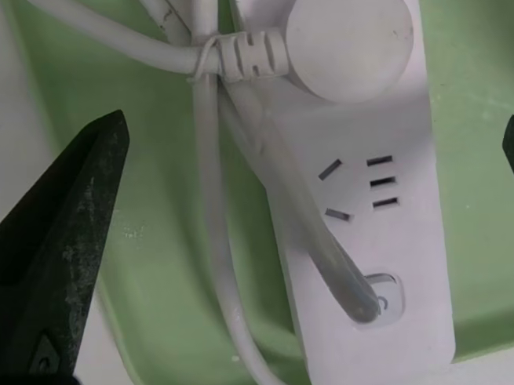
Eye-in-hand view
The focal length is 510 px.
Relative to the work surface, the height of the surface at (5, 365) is 109 millimetres.
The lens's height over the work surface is 167 millimetres.
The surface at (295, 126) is 33 millimetres above the work surface.
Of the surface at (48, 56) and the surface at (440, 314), the surface at (440, 314) is higher.
